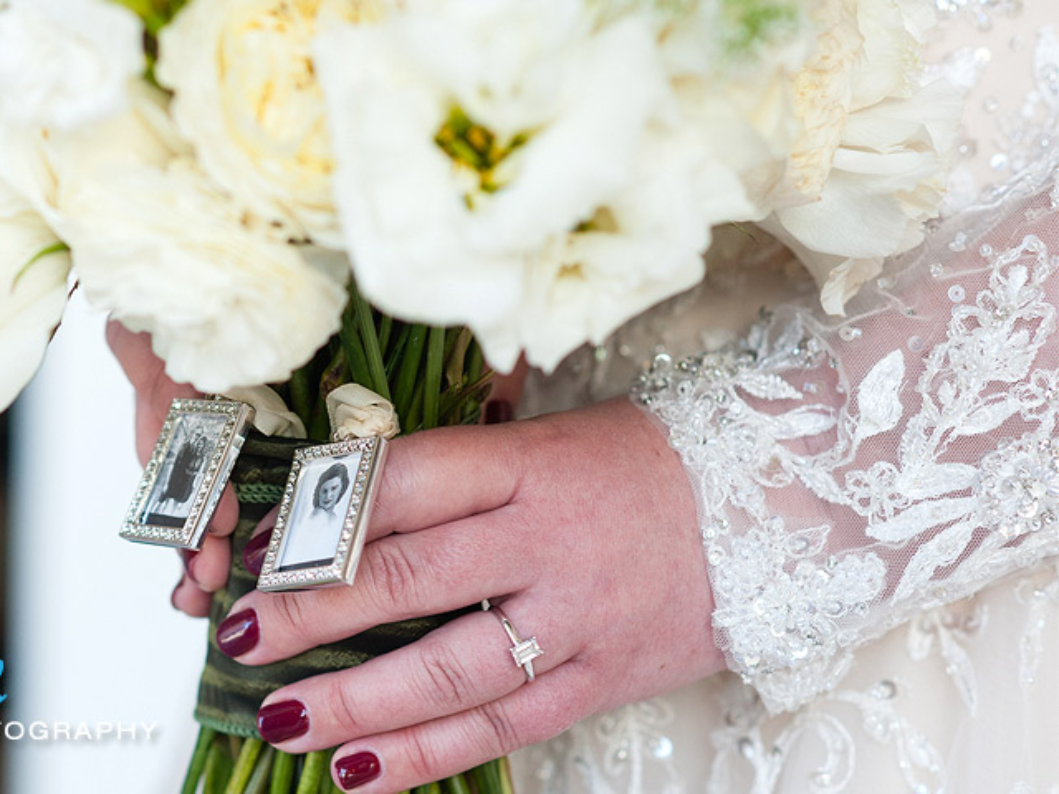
[request] I'm wondering how far the diamond ring at [517, 642] is from the green ribbon wrap at [262, 680]. Measure in metres.
[reply] 0.080
[request] The memorial photo charm at [323, 515], length end to end? Measure in metres.
[reply] 0.043
[request] How long is the black and white portrait photo at [318, 511] at its longest point? Measure in metres.
[reply] 0.032
[request] What's the real length of the diamond ring, longest dimension? Measure in metres.
[reply] 0.025
